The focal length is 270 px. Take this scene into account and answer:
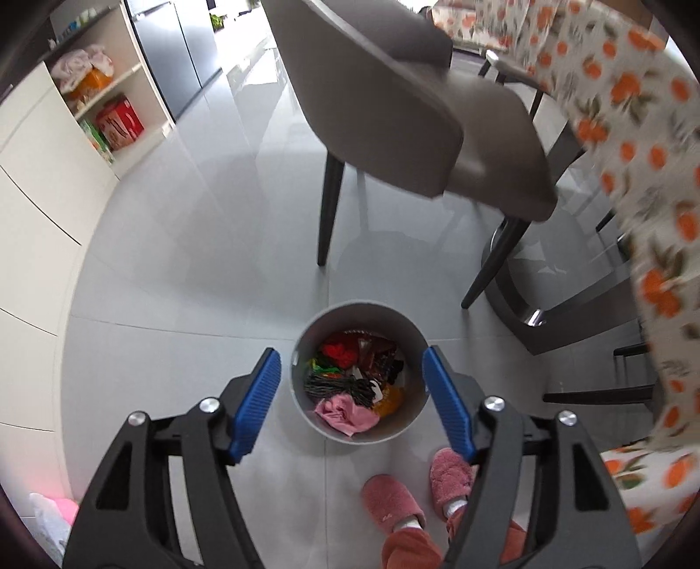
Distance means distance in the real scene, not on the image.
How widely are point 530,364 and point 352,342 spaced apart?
0.543 meters

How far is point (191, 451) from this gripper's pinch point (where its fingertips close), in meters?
0.090

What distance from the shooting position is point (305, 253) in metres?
0.776

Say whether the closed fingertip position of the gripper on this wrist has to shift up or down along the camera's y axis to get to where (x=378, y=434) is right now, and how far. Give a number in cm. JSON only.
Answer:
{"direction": "down", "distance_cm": 22.3}

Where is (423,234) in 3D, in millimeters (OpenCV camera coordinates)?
(222, -154, 807)

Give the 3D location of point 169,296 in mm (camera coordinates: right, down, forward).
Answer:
(-584, 38, 715)

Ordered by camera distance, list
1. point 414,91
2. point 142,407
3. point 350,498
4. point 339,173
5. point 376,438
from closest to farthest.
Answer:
point 414,91 → point 376,438 → point 339,173 → point 350,498 → point 142,407

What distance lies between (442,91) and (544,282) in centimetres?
70.5

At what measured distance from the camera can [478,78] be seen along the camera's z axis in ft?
1.482

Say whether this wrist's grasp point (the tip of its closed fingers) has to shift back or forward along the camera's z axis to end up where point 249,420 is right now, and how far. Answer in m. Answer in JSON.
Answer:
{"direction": "back", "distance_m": 0.055}

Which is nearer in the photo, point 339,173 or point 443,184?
point 443,184

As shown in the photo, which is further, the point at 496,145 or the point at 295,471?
the point at 295,471

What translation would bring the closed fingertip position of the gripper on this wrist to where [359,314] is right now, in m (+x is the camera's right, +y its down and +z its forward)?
(0.014, 0.020, 0.346)

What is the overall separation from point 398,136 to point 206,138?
1199 millimetres

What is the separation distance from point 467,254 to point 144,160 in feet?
5.246

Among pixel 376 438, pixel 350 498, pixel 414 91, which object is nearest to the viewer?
pixel 414 91

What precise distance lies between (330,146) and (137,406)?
34.80 inches

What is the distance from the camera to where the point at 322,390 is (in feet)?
1.753

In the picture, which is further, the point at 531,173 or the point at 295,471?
the point at 295,471

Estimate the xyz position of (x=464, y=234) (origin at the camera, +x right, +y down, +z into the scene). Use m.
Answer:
(0.366, -0.161, 0.812)

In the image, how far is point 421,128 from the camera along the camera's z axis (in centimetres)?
25.6

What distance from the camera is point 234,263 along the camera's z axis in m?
0.761

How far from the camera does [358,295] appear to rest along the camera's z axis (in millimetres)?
727

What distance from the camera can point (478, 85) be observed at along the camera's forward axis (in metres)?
0.434

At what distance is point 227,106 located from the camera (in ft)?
3.806

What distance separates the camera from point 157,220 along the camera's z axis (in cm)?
83.6

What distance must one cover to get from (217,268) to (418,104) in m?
0.726
